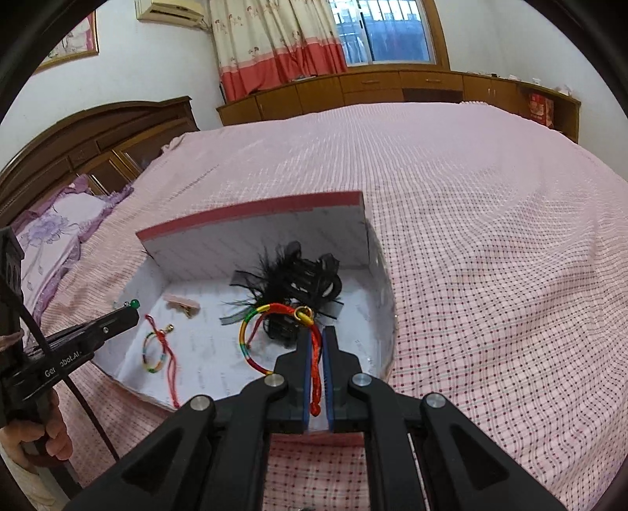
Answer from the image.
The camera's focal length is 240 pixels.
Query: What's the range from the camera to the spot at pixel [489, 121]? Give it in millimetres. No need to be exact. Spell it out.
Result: Five hundred forty-five millimetres
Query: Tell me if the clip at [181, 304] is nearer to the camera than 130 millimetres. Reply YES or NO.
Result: NO
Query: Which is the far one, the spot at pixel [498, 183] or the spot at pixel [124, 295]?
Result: The spot at pixel [498, 183]
